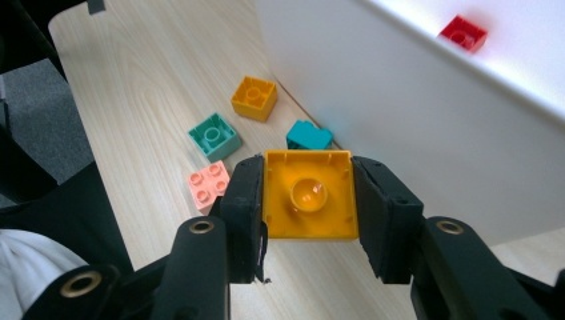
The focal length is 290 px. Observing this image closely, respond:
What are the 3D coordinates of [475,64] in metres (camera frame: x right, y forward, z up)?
(0.063, 0.093, 0.031)

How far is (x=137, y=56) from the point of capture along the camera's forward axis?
33.0 centimetres

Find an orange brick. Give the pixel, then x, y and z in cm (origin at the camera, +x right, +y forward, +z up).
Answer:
(307, 196), at (0.8, 9.1, -1.2)

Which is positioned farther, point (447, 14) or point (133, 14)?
point (133, 14)

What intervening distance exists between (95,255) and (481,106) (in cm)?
34.9

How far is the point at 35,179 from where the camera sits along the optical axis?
0.420 meters

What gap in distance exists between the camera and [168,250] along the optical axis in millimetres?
223

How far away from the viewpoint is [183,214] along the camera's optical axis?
9.31 inches

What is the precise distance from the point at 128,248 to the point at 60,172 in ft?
3.338

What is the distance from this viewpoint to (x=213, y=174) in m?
0.225

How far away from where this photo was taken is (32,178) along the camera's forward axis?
16.35 inches

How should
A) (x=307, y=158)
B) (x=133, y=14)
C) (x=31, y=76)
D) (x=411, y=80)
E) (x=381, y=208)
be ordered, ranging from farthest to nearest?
(x=31, y=76), (x=133, y=14), (x=411, y=80), (x=307, y=158), (x=381, y=208)

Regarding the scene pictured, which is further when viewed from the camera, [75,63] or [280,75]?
[75,63]

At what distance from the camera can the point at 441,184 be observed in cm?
15.1

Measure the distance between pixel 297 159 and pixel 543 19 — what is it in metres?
0.254

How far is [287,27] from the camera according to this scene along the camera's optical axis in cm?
19.3

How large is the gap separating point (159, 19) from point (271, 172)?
352 millimetres

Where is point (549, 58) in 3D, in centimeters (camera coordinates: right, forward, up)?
(21.2, 22.9, 8.1)
